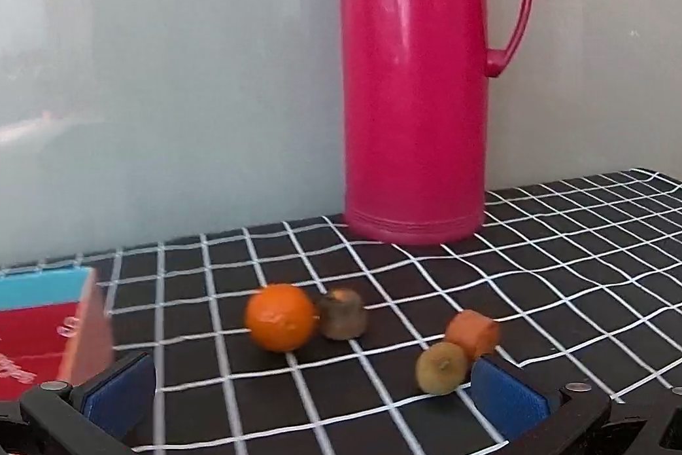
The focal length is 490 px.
From which side of the photo should a sideways-moving cover start so that the mandarin at [280, 317] stays visible longer than the tall red thermos, right or left?
Answer:
Right
If I stand where the camera is, which way do I move my hand to go from the mandarin at [280, 317] to the tall red thermos, right or left?
Answer:
Right
